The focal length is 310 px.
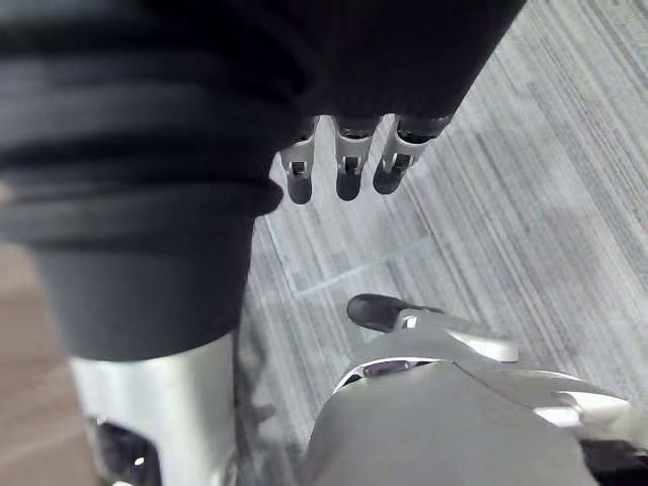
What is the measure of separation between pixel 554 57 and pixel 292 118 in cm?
75.0

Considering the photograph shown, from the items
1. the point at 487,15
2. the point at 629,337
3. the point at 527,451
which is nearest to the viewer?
the point at 487,15

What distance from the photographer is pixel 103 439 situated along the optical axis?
0.055 metres

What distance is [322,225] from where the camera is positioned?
0.627 metres

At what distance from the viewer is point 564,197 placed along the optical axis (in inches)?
20.69

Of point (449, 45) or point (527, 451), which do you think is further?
point (527, 451)

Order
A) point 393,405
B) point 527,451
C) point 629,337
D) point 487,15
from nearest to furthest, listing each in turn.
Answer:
point 487,15, point 527,451, point 393,405, point 629,337

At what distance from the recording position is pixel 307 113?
0.067 metres

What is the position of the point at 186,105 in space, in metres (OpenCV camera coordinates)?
(-0.018, -0.021, 0.044)

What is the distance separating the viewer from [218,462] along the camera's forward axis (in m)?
0.061

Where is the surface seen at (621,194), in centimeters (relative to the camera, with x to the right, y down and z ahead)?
(51.0, -10.0, 50.4)

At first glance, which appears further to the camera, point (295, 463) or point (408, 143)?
point (295, 463)

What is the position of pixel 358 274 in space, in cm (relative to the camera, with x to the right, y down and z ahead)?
(8.5, 3.9, 59.6)

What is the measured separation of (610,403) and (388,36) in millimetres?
228

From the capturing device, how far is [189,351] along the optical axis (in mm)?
56

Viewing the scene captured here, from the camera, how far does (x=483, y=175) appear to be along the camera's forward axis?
563 millimetres

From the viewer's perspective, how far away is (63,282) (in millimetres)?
48

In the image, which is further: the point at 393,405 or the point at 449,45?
the point at 393,405

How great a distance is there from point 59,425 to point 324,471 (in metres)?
0.404

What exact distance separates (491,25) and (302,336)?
58.6cm

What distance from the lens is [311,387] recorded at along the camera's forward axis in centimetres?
59.2

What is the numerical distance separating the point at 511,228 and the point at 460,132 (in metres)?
0.204

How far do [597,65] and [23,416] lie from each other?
993 mm
